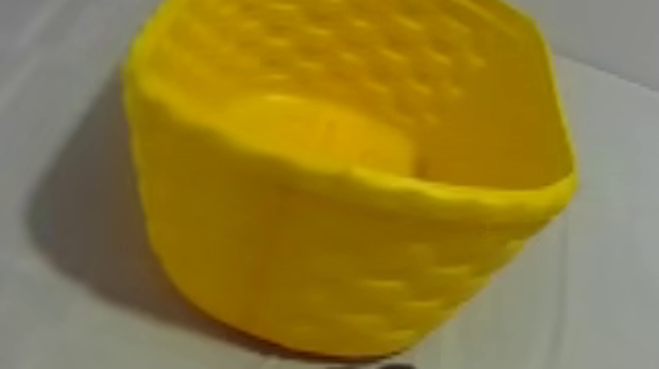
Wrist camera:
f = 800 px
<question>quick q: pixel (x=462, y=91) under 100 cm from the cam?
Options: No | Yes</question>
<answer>Yes</answer>
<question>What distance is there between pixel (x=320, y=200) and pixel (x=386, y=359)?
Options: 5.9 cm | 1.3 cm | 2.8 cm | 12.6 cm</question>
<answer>12.6 cm</answer>
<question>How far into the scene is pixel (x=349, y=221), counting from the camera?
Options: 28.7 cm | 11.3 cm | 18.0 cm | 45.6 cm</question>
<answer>28.7 cm</answer>
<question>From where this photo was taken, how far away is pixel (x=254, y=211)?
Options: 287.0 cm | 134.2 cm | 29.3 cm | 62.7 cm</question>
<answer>29.3 cm</answer>
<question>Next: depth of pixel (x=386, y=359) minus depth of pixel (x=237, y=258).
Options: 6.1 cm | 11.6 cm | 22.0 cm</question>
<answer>6.1 cm</answer>
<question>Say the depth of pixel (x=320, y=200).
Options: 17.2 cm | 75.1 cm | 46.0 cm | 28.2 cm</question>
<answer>28.2 cm</answer>
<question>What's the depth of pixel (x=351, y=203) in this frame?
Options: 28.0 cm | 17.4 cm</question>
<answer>28.0 cm</answer>
